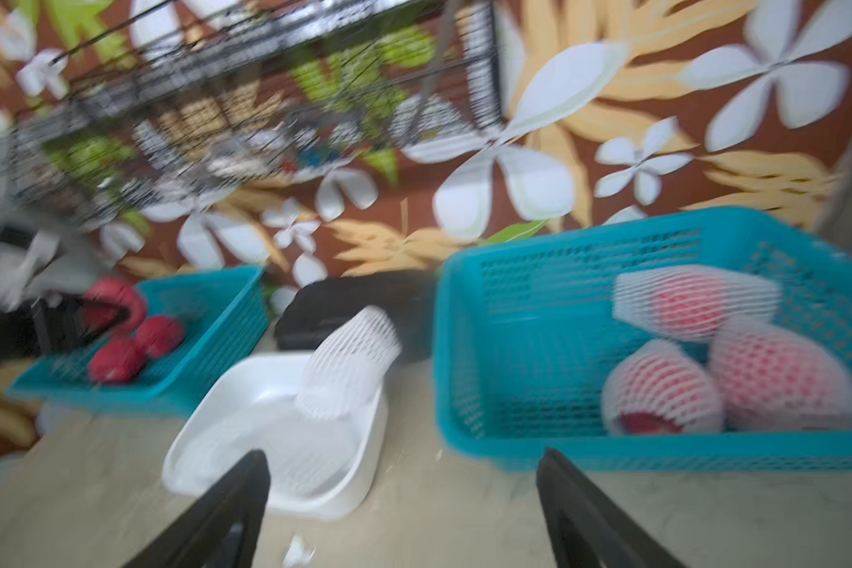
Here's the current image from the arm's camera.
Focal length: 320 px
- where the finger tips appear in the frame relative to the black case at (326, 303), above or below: below
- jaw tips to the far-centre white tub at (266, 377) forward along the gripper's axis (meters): 0.288
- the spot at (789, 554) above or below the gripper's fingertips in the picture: below
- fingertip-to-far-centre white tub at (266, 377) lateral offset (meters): 0.196 left
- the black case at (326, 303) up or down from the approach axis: down
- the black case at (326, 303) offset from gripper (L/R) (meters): 0.121 left
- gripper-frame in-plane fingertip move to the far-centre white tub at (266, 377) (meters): 0.196 left / 0.228 down
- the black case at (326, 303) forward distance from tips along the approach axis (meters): 0.368
